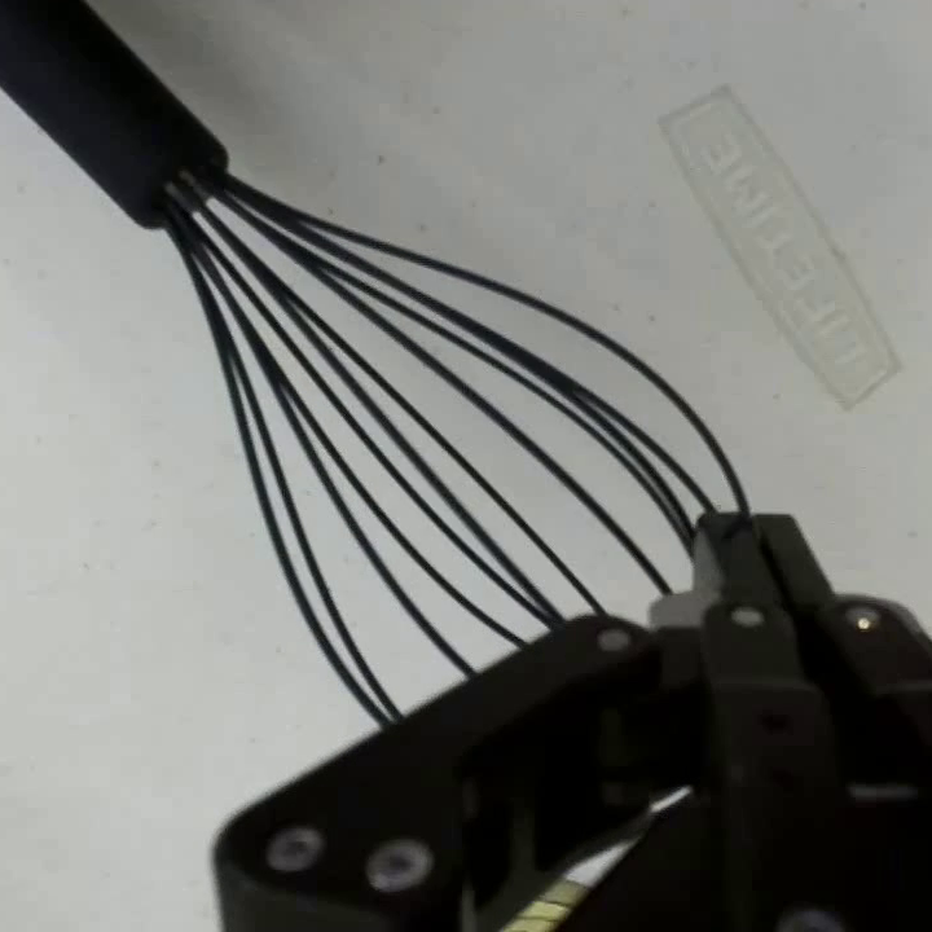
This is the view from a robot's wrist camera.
> Give an estimate of the overall length of the rectangular label. Answer in inches. No need to be exact.
3in
> Quick one: is the rectangular label under 0.4in wide?
no
> How far does the rectangular label lie from the point of view of this shot? Answer in inches. No need to be exact.
8in
